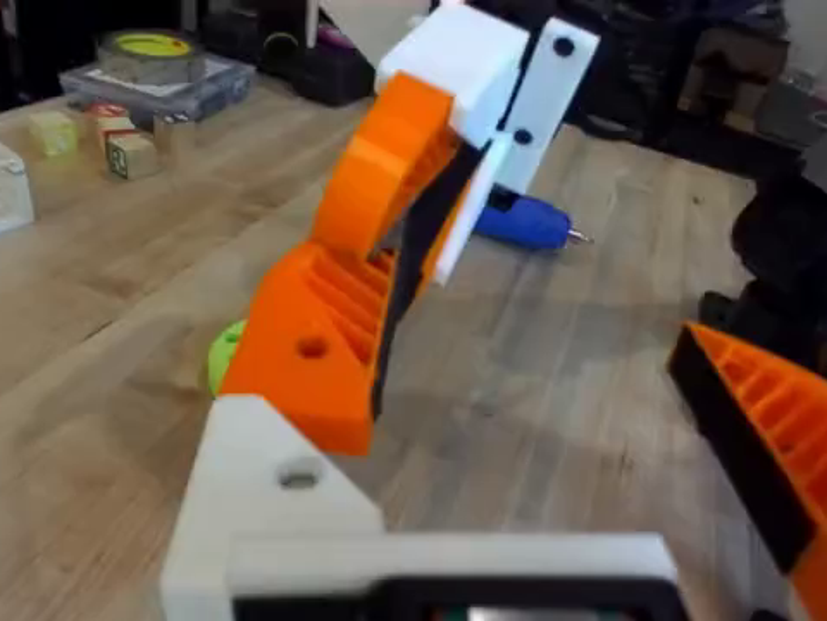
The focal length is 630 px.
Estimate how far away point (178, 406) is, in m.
0.37
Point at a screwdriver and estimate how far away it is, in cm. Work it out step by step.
Location: (531, 225)
Edge pixels: (528, 249), (543, 201)
Size in pixels = √((543 − 528)² + (249 − 201)²) = 50 px
Actual size ≈ 4.5 cm
Distance from the camera = focal length × actual size ÷ size in pixels = 630 × 4.5 ÷ 50 = 56.7 cm
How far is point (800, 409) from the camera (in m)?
0.14
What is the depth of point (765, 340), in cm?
44.1
